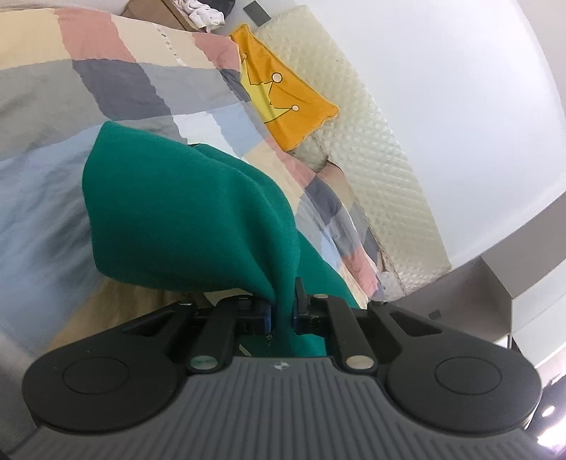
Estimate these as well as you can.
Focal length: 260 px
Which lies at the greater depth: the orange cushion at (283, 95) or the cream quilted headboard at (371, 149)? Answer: the cream quilted headboard
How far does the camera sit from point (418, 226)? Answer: about 137.1 cm
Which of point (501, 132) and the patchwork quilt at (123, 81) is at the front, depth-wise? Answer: the patchwork quilt at (123, 81)
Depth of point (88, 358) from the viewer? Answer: about 5.0 cm
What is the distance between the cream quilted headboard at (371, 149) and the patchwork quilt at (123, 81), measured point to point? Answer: about 116.7 cm
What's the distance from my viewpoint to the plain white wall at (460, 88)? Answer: about 109.7 cm
